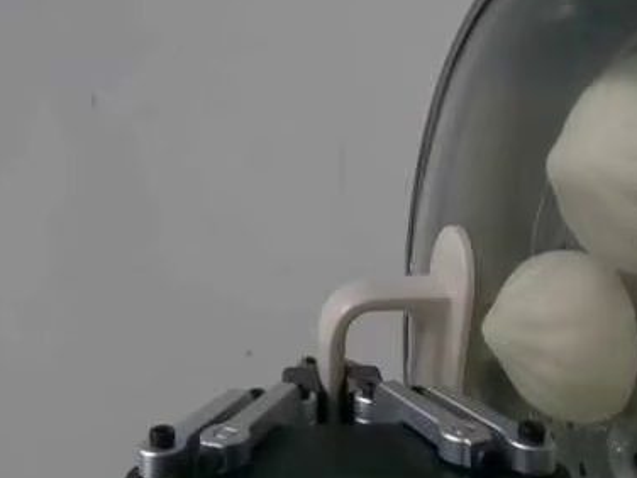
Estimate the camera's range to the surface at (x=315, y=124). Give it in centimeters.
49 centimeters from the camera.
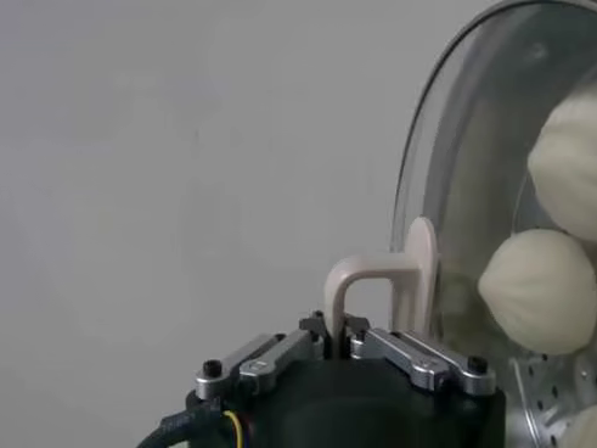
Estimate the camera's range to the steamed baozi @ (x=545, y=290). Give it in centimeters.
22 centimeters from the camera.
